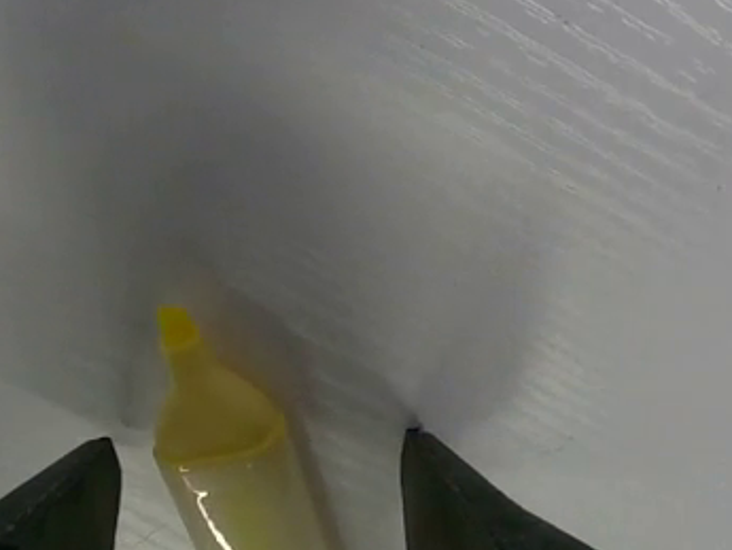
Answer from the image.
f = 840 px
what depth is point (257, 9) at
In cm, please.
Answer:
around 11.7 centimeters
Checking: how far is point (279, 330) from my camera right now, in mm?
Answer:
around 140 millimeters
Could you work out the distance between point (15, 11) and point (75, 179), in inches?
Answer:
around 1.0 inches
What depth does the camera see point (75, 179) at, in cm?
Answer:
around 12.9 centimeters
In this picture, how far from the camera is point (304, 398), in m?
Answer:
around 0.146 meters
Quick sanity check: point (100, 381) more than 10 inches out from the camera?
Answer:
nope
